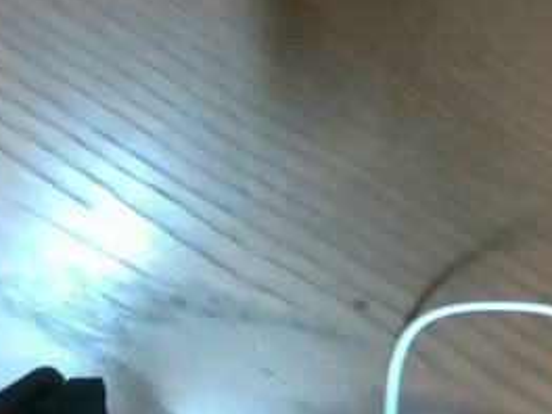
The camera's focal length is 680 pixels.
1. Camera distance of the spot at pixel (509,308)?
234 millimetres
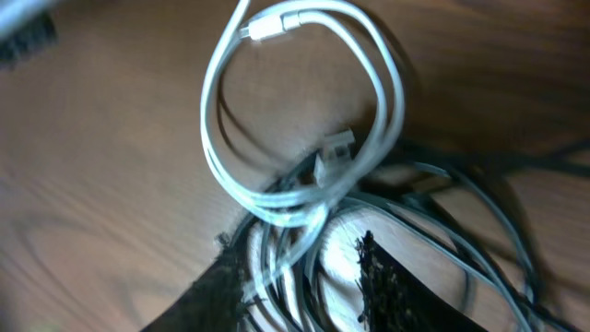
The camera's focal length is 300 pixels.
2. Camera distance of the spot at pixel (360,301)?
77 millimetres
